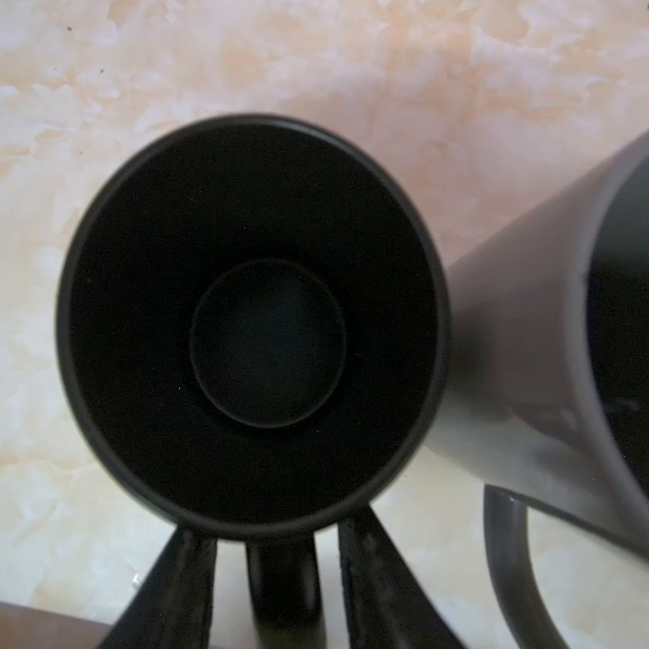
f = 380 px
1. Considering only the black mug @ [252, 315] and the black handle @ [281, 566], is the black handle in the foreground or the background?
the foreground
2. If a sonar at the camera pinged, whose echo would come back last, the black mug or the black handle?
the black mug
